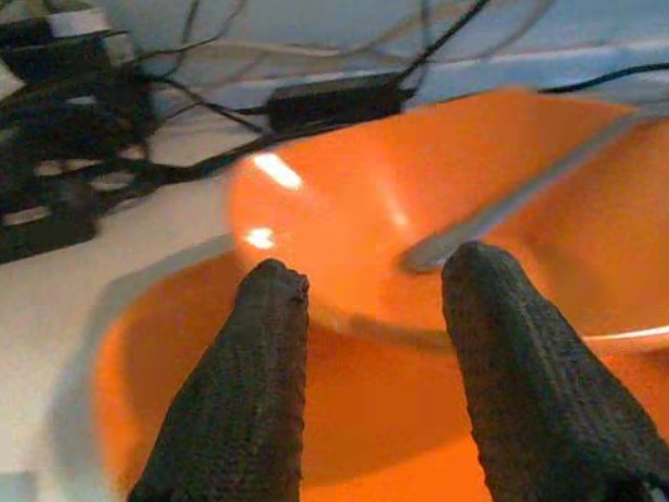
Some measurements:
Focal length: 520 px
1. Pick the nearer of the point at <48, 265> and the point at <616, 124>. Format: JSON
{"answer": "point at <616, 124>"}
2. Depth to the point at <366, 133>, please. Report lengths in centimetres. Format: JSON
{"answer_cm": 25.7}
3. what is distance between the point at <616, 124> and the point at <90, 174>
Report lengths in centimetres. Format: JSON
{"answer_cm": 39.0}
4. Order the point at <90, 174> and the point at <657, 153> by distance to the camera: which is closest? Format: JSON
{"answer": "point at <657, 153>"}
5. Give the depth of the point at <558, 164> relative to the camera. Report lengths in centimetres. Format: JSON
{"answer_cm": 22.8}
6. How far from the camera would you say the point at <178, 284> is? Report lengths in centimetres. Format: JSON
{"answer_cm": 22.3}
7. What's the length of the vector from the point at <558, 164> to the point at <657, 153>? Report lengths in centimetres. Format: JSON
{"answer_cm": 4.0}
